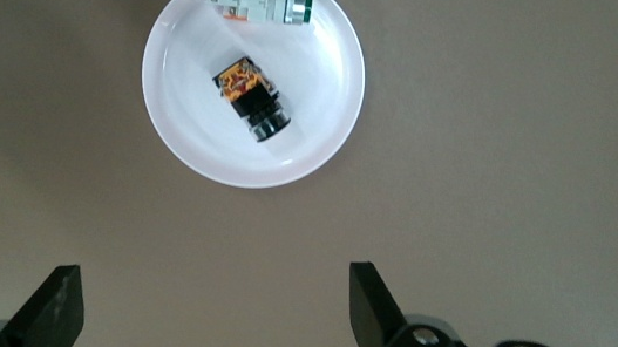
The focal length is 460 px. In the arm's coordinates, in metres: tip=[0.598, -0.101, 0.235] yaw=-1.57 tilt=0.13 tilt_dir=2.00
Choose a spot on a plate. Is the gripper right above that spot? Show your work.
Plate: pixel (314, 63)
Where the gripper would land: (260, 135)
Offset right in the image: about 0.044 m
Offset up in the image: about 0.056 m
Image right, in the arm's axes = (cos(yaw), sin(yaw)) = (cos(-1.57), sin(-1.57)) = (0.001, -1.000)
Image up, in the arm's axes = (-sin(yaw), cos(yaw)) = (1.000, 0.001)
Move = offset right * image right + offset up * image up = 0.044 * (0.001, -1.000) + 0.056 * (1.000, 0.001) = (0.056, -0.044) m
Goal = tip + move = (0.598, -0.101) + (0.056, -0.044) = (0.654, -0.145) m
Length of the move = sqrt(0.056^2 + (-0.044)^2) = 0.071 m
Lined up (within 0.02 m)? 0.071 >= 0.02, so no
